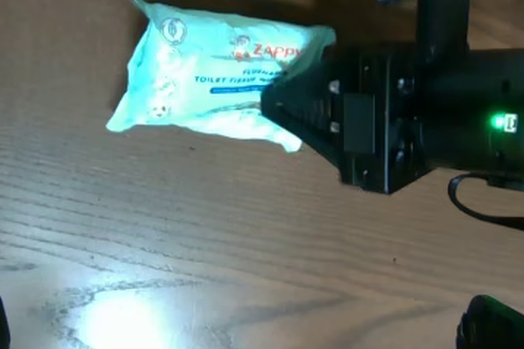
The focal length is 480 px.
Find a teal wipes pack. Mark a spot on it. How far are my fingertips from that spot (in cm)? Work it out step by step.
Where the fingertips would meet: pixel (225, 322), depth ≈ 9.5 cm
Teal wipes pack: pixel (208, 57), depth ≈ 26.7 cm
Forward = object depth - fingertip depth = 26.7 - 9.5 = 17.2 cm
Right of the fingertips ≈ -1.1 cm
Down from the fingertips ≈ -8.7 cm
Total distance = √(forward² + right² + down²) = √(17.2² + (-1.1)² + (-8.7)²) = 19.3 cm
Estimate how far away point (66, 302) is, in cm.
30.7
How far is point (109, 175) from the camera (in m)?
0.298
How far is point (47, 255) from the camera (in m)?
0.299
